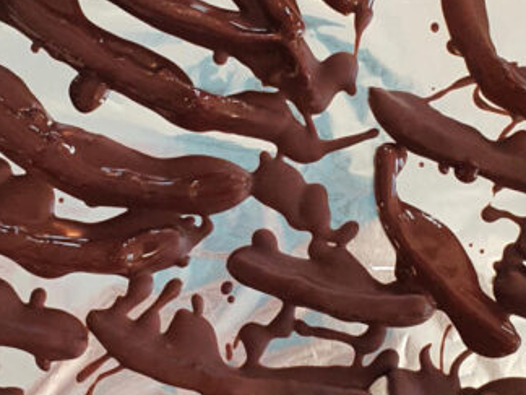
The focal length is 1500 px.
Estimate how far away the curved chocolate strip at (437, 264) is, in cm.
34.5
